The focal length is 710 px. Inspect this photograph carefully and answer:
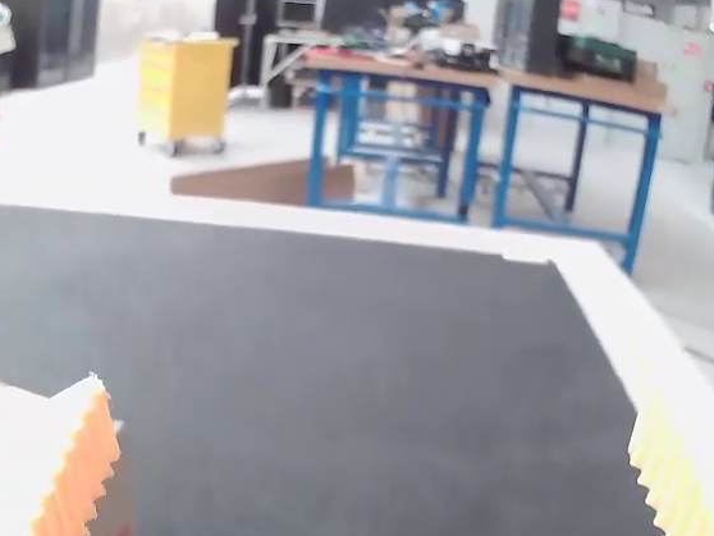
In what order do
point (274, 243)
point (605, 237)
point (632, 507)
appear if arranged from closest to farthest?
point (632, 507)
point (274, 243)
point (605, 237)

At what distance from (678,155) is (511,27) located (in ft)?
14.752

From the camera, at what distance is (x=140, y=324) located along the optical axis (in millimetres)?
663

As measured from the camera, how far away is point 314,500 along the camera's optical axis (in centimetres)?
44.1

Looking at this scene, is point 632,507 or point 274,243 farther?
point 274,243

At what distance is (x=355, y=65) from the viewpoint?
102.63 inches

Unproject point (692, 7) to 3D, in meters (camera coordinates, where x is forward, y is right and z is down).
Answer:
(6.133, 3.524, -2.801)

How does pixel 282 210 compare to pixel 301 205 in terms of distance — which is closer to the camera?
pixel 282 210

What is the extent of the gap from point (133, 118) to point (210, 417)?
217.47 inches

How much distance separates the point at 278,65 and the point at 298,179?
3407mm

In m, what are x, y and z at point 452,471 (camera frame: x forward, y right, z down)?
(0.485, 0.068, 0.145)

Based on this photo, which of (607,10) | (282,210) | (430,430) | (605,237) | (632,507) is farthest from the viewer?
(607,10)

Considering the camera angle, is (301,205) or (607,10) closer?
(301,205)

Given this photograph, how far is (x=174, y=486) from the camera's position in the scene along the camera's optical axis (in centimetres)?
43.4

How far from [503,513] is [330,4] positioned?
6.069 metres

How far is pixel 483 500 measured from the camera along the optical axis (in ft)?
1.486

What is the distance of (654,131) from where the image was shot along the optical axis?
2738 mm

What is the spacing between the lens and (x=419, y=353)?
665mm

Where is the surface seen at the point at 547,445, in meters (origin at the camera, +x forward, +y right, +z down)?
(0.526, 0.150, 0.140)

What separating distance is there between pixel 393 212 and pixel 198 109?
1940 millimetres

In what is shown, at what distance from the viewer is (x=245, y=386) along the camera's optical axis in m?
0.574

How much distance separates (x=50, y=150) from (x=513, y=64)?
3275mm

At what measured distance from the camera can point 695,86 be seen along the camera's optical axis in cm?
618.0
